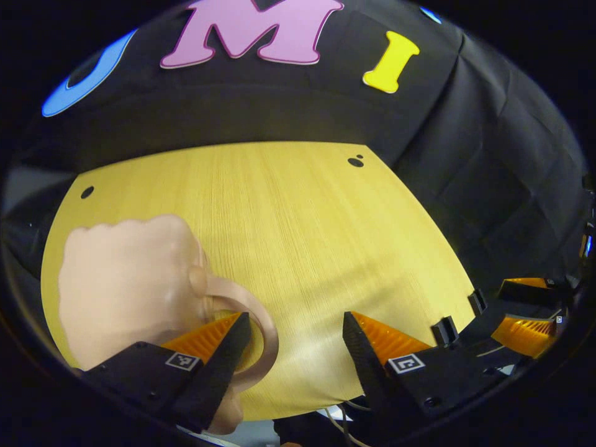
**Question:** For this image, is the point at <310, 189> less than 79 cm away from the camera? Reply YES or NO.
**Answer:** YES

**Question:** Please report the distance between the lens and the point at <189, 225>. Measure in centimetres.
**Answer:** 33.2 cm

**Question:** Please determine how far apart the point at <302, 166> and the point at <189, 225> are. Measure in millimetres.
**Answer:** 322 mm

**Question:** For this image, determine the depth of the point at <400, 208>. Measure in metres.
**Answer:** 0.483 m

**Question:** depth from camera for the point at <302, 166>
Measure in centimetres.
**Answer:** 50.5 cm

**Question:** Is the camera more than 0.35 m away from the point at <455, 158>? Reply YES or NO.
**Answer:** YES

